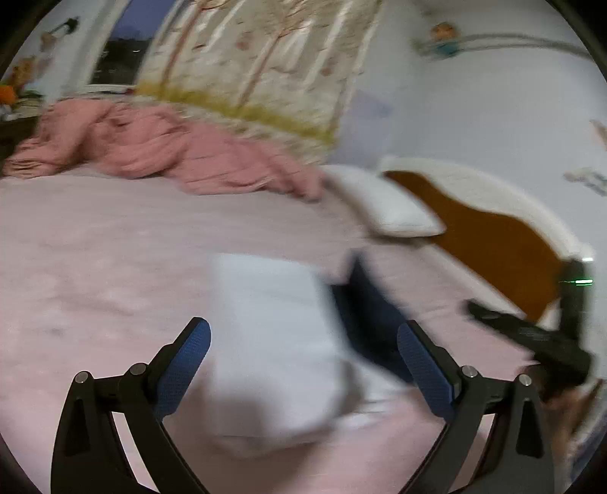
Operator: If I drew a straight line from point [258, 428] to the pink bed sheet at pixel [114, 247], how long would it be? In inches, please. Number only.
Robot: 15.0
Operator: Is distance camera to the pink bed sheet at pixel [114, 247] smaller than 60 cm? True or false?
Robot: True.
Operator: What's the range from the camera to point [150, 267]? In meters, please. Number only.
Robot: 0.329
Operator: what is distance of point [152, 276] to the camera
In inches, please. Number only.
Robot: 12.4
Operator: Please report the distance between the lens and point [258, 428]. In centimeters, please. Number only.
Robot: 17.4
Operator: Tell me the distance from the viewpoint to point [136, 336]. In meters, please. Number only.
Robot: 0.209
